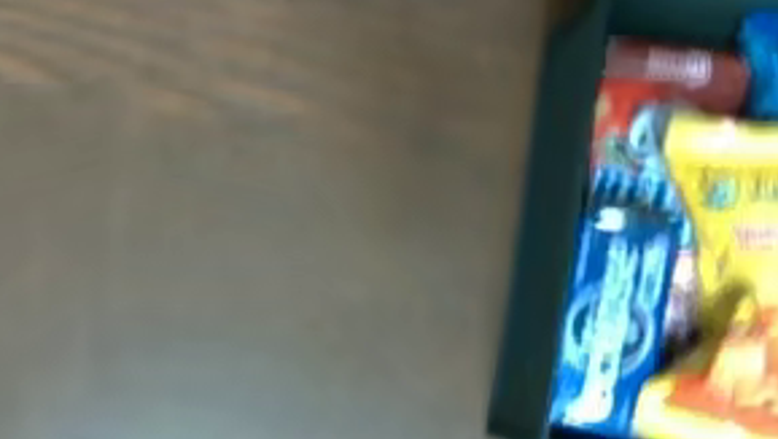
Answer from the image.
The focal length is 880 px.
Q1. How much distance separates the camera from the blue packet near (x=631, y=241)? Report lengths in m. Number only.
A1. 0.310

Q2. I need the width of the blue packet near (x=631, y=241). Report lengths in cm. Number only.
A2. 3.3

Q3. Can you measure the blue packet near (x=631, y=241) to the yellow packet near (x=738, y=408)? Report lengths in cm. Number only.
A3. 6.6

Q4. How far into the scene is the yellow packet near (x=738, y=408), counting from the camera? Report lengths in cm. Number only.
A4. 29.4

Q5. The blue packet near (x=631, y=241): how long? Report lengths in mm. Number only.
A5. 80

